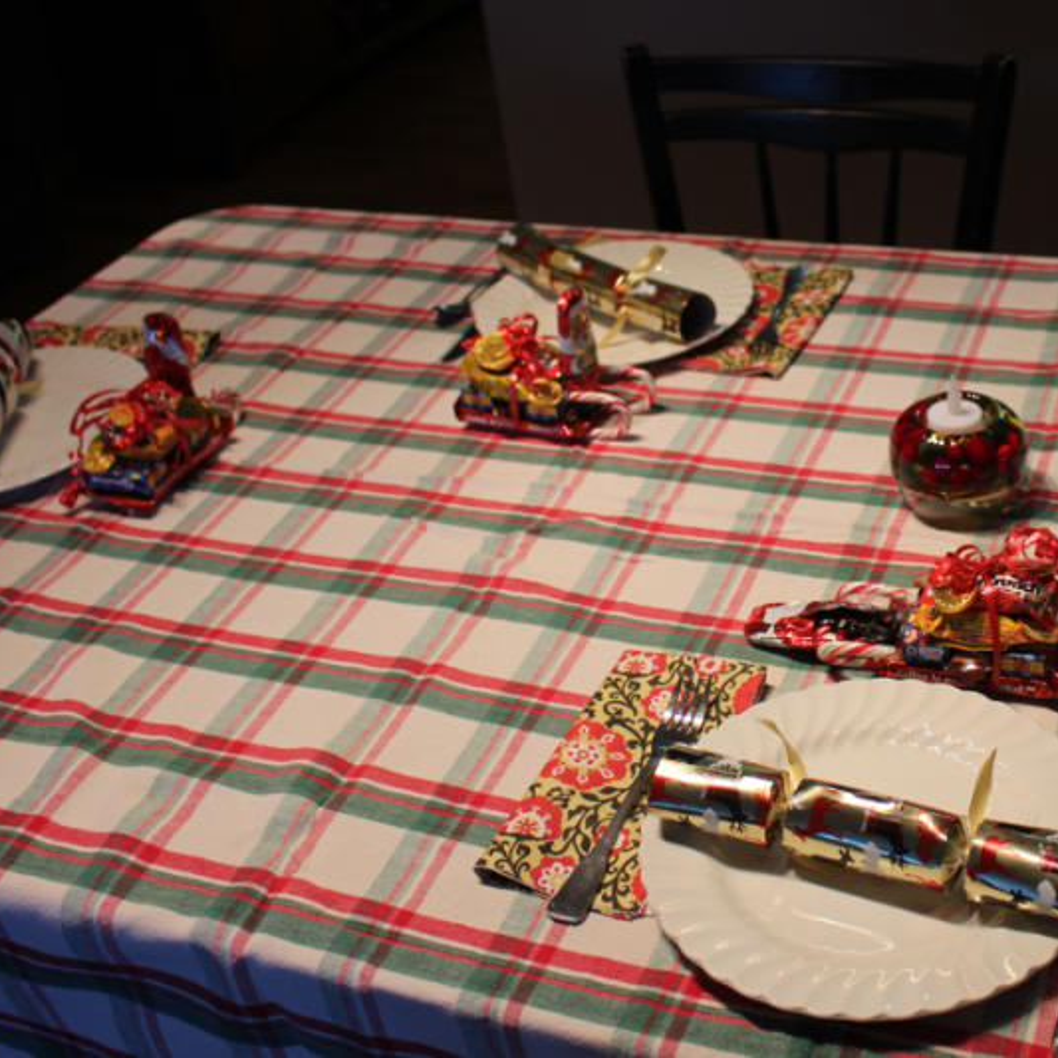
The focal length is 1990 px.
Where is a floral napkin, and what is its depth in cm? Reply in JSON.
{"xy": [608, 775], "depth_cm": 121.8}
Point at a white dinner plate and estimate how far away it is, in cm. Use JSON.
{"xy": [848, 910], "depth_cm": 110.8}
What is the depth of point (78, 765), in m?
1.271
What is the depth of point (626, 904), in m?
1.133
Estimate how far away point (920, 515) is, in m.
1.410
